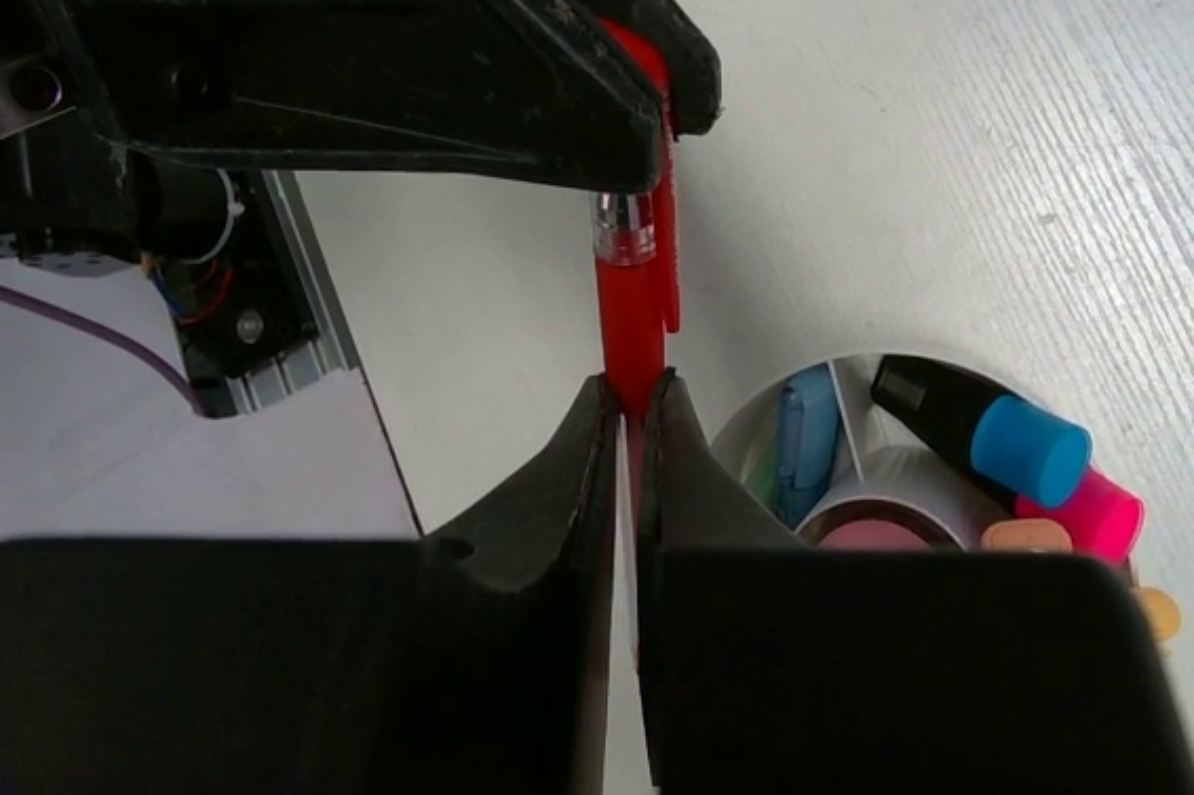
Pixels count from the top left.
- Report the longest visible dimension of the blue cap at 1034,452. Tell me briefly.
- A ruler laid along the blue cap at 1034,452 would read about 3.5 cm.
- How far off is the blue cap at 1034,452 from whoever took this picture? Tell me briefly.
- The z-distance from the camera to the blue cap at 1034,452 is 24.1 cm.
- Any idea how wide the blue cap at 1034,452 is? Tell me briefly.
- The blue cap at 1034,452 has a width of 2.5 cm.
